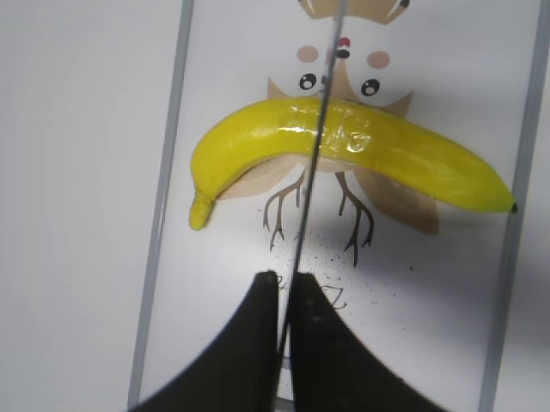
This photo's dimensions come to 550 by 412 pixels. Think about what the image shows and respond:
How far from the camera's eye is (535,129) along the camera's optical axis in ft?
0.782

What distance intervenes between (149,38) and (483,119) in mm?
212

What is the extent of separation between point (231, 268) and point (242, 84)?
0.385 ft

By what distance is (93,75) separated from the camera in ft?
0.945

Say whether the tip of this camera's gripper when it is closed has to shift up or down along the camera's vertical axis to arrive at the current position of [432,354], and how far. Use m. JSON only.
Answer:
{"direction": "down", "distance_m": 0.064}

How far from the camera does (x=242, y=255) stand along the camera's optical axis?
27.1 centimetres

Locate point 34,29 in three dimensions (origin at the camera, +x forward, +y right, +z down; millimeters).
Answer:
(295, -168, -114)

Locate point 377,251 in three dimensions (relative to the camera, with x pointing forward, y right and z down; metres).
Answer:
(0.254, 0.060, 0.035)

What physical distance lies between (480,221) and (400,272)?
5.4 cm

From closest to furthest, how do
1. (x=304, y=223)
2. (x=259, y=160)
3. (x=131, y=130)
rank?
(x=259, y=160)
(x=304, y=223)
(x=131, y=130)

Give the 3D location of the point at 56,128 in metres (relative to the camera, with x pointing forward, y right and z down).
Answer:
(0.296, -0.154, -0.045)

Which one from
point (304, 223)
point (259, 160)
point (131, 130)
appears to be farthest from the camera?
point (131, 130)

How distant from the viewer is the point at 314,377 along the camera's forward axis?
0.071 m

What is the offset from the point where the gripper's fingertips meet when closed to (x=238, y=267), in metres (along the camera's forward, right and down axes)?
(0.152, -0.028, 0.015)

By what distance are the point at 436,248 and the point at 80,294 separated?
0.790 feet

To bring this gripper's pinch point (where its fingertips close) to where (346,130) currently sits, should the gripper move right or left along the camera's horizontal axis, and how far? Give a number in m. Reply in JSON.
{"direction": "right", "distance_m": 0.034}

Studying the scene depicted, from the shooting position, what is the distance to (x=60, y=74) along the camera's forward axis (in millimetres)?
293

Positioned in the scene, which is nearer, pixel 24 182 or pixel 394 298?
pixel 394 298

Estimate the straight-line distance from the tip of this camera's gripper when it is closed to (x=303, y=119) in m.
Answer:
0.130

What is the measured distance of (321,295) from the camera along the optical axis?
0.341 feet

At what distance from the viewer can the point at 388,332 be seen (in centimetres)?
25.7

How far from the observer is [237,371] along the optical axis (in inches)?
2.82

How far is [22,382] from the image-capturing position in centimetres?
31.3

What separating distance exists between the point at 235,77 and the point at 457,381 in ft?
0.747

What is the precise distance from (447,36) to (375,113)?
0.209 ft

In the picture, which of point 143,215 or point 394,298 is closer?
point 394,298
